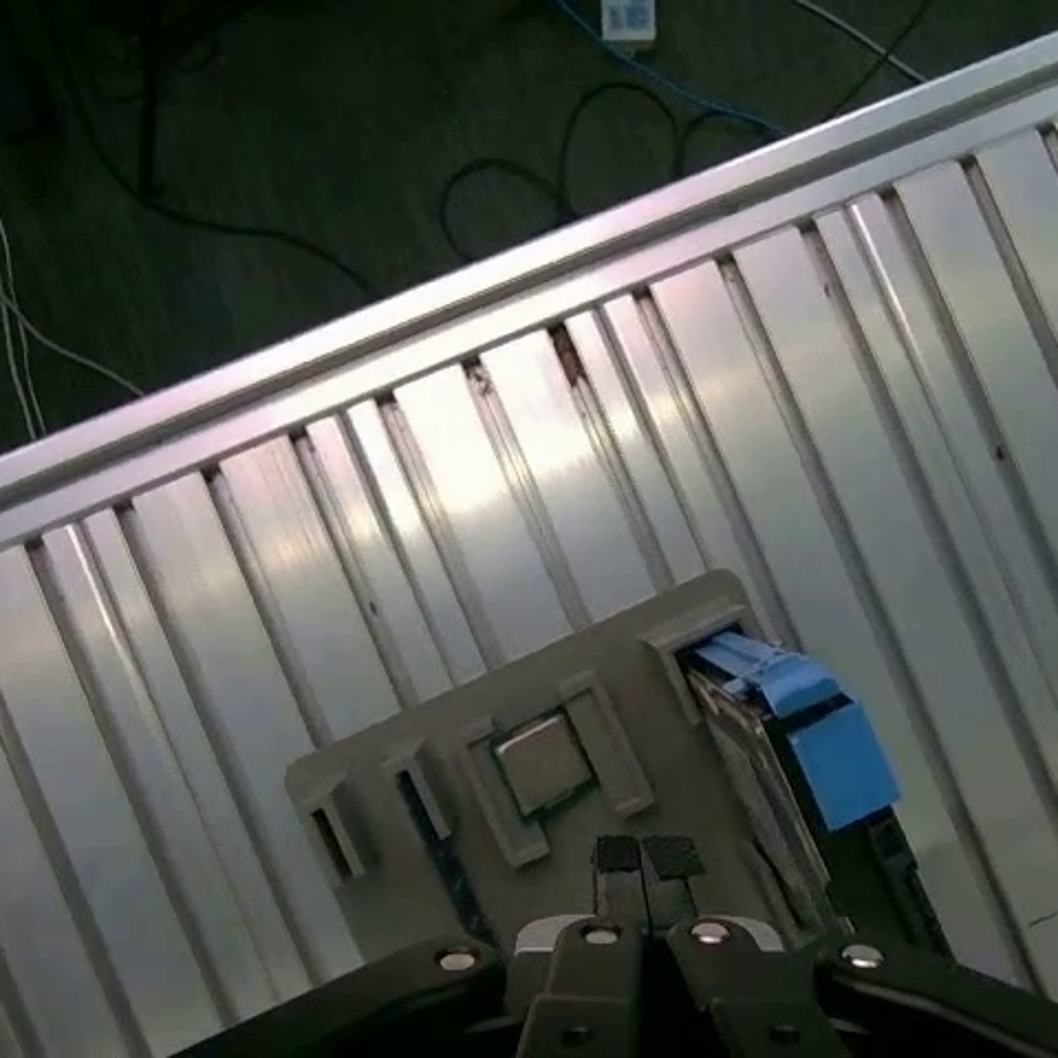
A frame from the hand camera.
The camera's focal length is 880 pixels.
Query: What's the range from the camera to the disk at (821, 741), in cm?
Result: 21.6 centimetres
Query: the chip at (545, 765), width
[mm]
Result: 31 millimetres
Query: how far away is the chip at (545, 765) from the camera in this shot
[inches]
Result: 14.0 inches
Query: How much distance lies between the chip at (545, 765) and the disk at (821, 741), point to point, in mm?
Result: 162 millimetres
